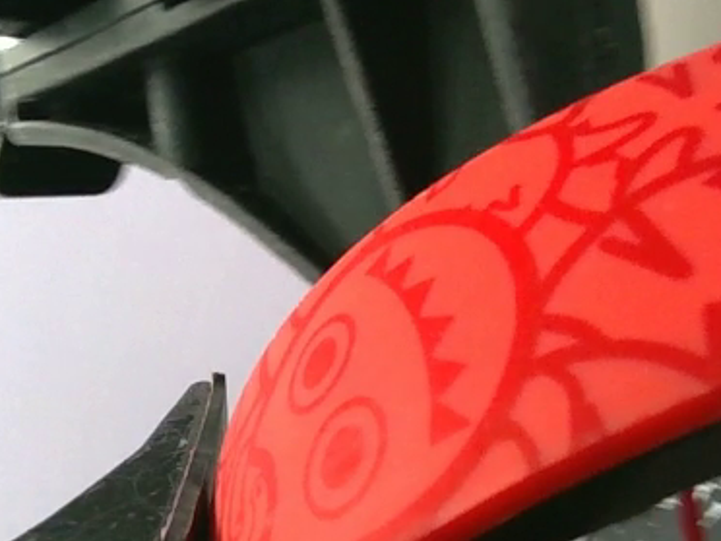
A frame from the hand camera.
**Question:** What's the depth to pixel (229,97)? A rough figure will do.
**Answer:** Approx. 13 centimetres.

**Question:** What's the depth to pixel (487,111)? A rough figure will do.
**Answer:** Approx. 11 centimetres.

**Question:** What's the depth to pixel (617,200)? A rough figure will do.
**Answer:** Approx. 7 centimetres.

